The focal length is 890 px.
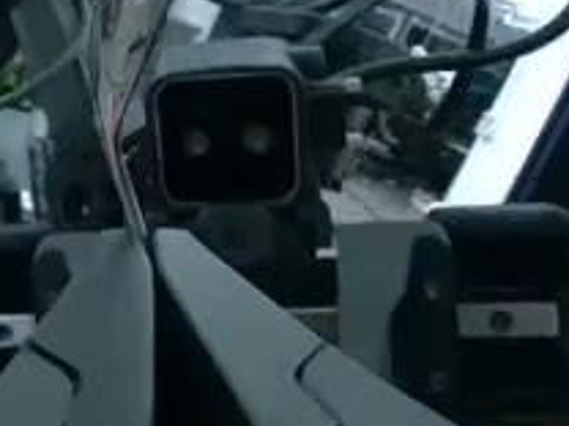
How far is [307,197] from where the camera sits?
0.281 m

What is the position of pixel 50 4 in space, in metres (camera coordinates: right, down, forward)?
(-0.126, -0.114, 0.465)

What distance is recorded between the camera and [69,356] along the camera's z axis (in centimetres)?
7.2

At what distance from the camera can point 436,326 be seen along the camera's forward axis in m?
0.248

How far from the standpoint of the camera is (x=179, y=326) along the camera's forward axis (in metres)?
0.086

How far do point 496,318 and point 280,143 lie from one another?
75 mm

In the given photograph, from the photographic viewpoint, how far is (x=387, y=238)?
0.251m

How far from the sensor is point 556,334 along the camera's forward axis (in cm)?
26.2

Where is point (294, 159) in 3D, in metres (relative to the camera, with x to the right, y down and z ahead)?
(0.002, -0.016, 0.277)

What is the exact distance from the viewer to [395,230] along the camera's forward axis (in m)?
0.251

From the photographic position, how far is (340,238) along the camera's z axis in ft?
0.819

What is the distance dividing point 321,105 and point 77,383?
0.736 feet

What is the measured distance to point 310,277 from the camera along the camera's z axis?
10.65 inches

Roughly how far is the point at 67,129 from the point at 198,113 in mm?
162

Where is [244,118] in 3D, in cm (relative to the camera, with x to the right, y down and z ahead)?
(-1.2, -2.8, 27.0)
